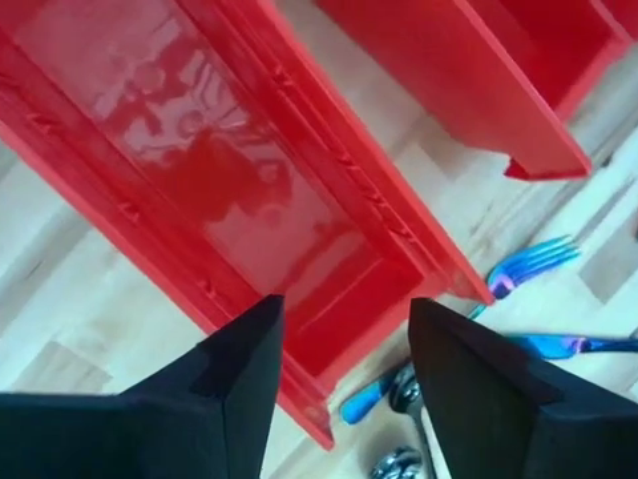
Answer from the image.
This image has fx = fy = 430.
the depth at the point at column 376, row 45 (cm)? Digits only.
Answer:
24.5
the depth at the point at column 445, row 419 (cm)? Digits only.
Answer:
8.3
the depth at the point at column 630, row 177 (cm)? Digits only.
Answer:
34.0
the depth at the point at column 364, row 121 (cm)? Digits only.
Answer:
26.9
